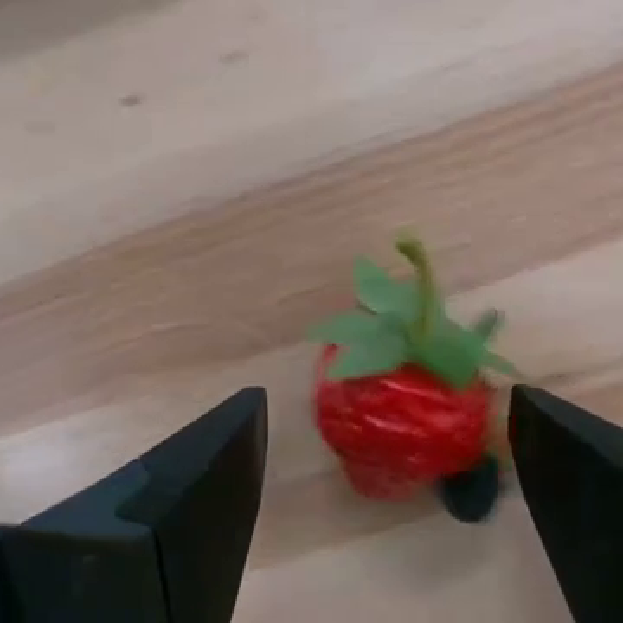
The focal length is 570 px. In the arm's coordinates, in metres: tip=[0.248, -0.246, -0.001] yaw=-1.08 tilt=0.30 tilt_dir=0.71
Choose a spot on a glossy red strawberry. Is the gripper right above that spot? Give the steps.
Glossy red strawberry: at (405, 411)
Spot straight below the gripper: (397, 410)
Gap right in the image ≈ 0.001 m
Gap up in the image ≈ 0.005 m
Image right, in the arm's axes = (cos(yaw), sin(yaw)) = (cos(-1.08), sin(-1.08)) = (0.471, -0.882)
Image up, in the arm's axes = (-sin(yaw), cos(yaw)) = (0.882, 0.471)
Move = gap right · image right + gap up · image up = 0.001 · (0.471, -0.882) + 0.005 · (0.882, 0.471) = (0.005, 0.001) m
Goal = tip + move = (0.248, -0.246) + (0.005, 0.001) = (0.253, -0.245) m
Distance to move = √(0.005² + 0.001²) = 0.005 m
Lined up (within 0.02 m)? 0.005 < 0.02, so yes
